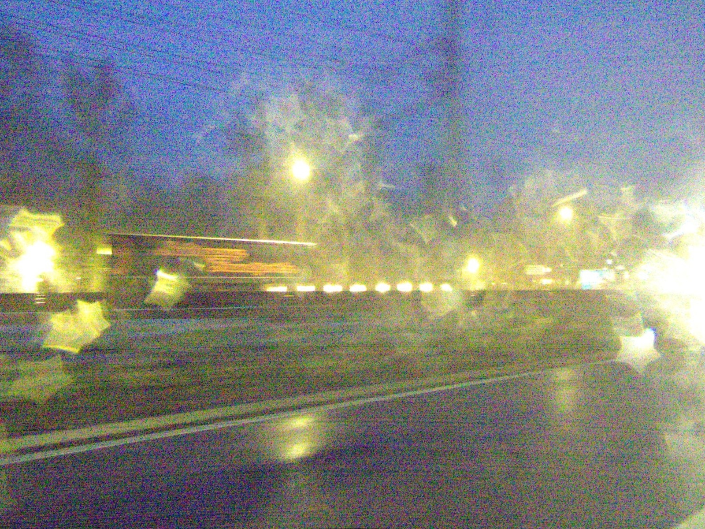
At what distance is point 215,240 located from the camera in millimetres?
28912

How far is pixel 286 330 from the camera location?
7953 millimetres

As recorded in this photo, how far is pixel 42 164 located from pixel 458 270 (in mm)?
30764

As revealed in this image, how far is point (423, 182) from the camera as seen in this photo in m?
12.1

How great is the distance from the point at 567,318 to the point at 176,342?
9220 mm

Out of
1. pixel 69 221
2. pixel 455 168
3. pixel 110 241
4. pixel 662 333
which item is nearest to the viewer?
pixel 662 333

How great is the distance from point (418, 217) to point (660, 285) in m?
30.3

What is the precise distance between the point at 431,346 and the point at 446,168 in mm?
6380

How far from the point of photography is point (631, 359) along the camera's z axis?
7.65 metres

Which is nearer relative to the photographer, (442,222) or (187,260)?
(442,222)

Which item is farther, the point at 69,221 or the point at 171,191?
the point at 171,191

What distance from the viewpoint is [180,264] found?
2767cm

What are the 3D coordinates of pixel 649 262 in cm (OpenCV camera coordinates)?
(2409, -18, 3489)

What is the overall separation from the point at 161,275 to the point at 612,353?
25338 millimetres

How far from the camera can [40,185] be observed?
3679 centimetres

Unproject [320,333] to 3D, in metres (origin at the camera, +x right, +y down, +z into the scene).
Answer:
(-0.57, 1.21, 7.88)

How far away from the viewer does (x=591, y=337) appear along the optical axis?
9328 millimetres

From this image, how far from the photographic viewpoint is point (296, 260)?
32.2 m

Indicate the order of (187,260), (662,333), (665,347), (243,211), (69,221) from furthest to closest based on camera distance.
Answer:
(243,211)
(69,221)
(187,260)
(662,333)
(665,347)

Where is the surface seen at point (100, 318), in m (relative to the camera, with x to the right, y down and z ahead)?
(-4.80, 0.98, 8.33)

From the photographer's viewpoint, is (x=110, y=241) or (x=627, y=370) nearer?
(x=627, y=370)

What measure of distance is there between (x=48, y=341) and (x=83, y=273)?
30899 millimetres

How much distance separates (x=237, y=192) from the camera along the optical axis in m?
40.2
